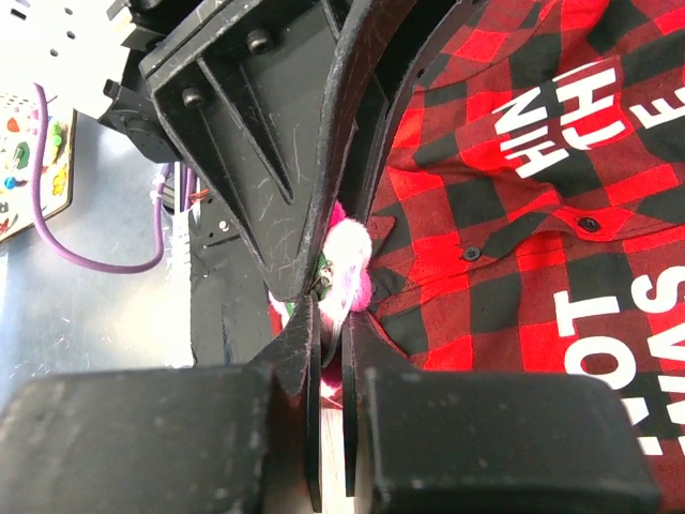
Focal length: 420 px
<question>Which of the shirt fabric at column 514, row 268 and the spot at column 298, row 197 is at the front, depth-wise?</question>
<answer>The spot at column 298, row 197.</answer>
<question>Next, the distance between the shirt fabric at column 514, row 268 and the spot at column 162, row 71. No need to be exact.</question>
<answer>245mm.</answer>
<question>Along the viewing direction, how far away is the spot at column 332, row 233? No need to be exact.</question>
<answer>138mm.</answer>
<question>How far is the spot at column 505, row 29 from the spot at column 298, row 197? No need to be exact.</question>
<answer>313mm.</answer>
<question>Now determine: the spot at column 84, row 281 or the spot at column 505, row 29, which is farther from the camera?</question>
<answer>The spot at column 84, row 281.</answer>
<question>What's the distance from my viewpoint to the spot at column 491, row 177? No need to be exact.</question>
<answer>323mm.</answer>
